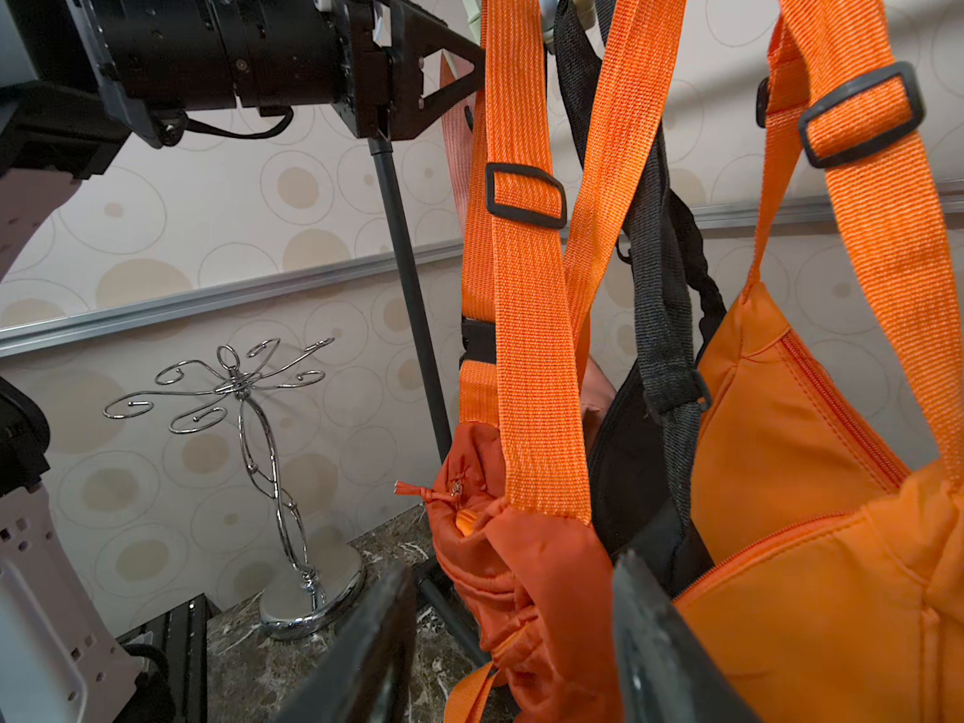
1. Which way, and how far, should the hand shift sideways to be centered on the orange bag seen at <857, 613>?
right by 133 mm
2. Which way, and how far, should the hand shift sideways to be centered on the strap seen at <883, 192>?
right by 120 mm
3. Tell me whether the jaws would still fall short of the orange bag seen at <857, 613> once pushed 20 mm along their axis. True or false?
true
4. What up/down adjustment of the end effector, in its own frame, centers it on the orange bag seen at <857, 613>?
down by 75 mm
